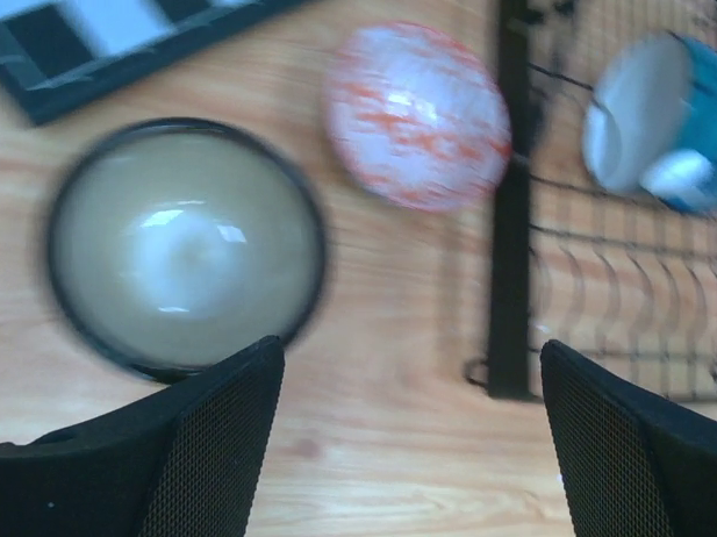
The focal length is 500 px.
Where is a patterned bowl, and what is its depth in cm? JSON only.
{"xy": [418, 116], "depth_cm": 34.7}
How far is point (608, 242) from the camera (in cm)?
42.6
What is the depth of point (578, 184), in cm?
42.1
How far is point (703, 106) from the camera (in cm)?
31.9
